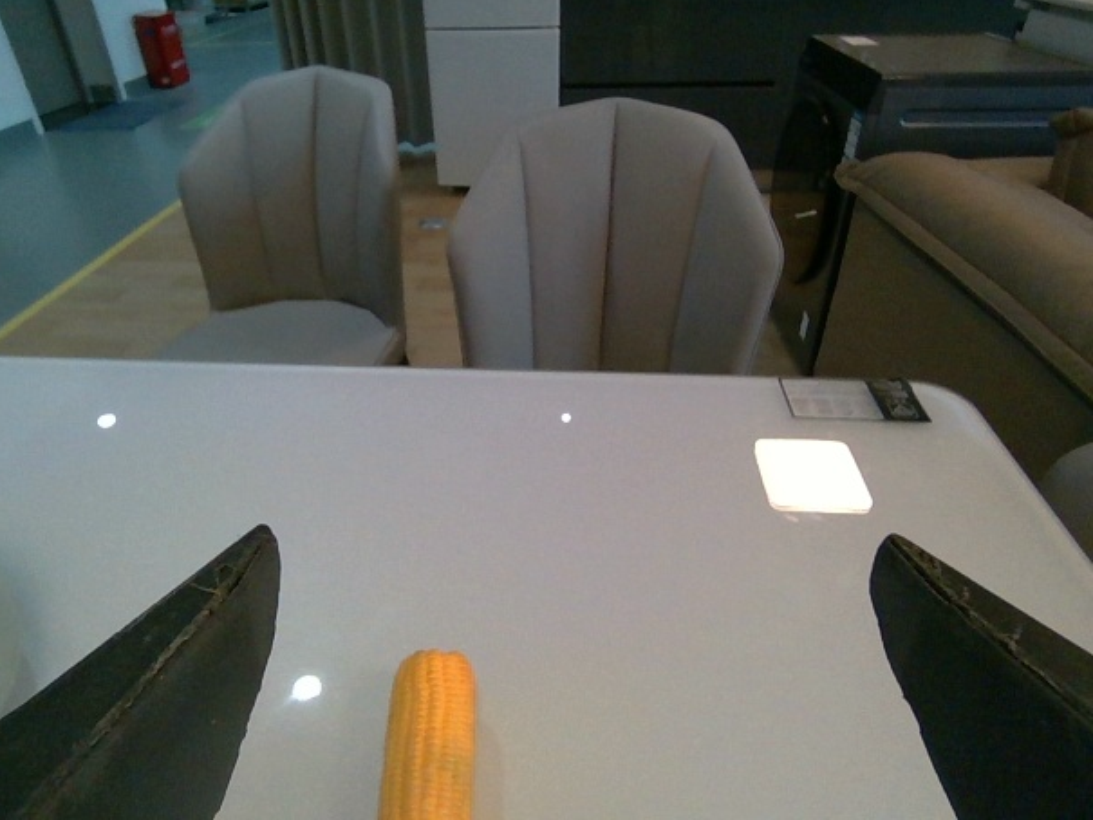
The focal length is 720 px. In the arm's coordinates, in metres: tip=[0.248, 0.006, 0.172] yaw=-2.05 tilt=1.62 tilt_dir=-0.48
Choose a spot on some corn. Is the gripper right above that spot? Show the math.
Corn: pixel (429, 764)
Going straight down, the gripper lands: below the image
Gap right in the image ~ -0.061 m
Gap up in the image ~ 0.163 m
Image right, in the arm's axes = (cos(yaw), sin(yaw)) = (cos(-2.05), sin(-2.05)) = (-0.461, -0.887)
Image up, in the arm's axes = (-sin(yaw), cos(yaw)) = (0.887, -0.461)
Move = gap right * image right + gap up * image up = -0.061 * (-0.461, -0.887) + 0.163 * (0.887, -0.461) = (0.173, -0.021) m
New position = tip + move = (0.248, 0.006) + (0.173, -0.021) = (0.421, -0.015) m
Length of the move = sqrt(0.173**2 + (-0.021)**2) = 0.174 m
Lined up (within 0.02 m)? 0.174 >= 0.02, so no
